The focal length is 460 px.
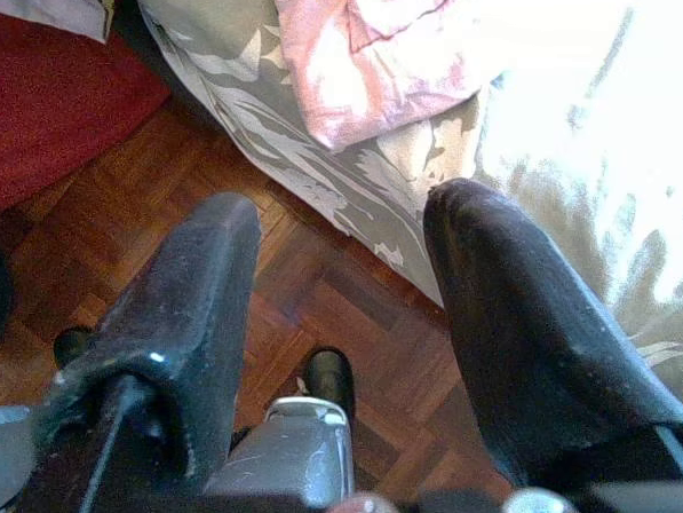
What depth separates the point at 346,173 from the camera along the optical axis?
0.368m

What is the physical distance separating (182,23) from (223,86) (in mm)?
56

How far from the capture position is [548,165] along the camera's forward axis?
0.268 m

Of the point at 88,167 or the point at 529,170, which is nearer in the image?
the point at 529,170

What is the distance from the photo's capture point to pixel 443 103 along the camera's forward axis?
0.836ft

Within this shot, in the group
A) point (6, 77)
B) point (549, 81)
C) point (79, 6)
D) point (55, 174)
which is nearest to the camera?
point (549, 81)

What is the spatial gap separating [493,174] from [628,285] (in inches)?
4.20

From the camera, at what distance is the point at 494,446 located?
2.92 inches

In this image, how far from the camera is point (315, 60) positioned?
0.249m

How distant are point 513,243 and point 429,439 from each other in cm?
68.4

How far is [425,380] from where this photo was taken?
2.266 feet

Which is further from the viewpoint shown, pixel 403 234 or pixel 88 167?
pixel 88 167

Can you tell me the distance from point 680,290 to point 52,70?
61.1 centimetres

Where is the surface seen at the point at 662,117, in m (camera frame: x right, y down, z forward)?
(0.184, -0.080, 0.265)

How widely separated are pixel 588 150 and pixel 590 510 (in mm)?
255

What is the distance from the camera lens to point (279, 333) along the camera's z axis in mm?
680

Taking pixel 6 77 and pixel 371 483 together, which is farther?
pixel 371 483

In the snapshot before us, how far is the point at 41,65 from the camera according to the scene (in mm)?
487

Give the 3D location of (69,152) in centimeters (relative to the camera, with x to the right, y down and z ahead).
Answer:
(-37.6, -14.3, 62.0)

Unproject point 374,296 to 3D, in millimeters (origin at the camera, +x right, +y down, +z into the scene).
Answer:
(48, 59, 692)

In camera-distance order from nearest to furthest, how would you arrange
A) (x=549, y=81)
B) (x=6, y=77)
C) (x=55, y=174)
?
(x=549, y=81) < (x=6, y=77) < (x=55, y=174)

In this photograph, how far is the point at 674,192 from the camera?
265 millimetres

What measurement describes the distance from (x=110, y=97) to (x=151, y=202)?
15.3 cm
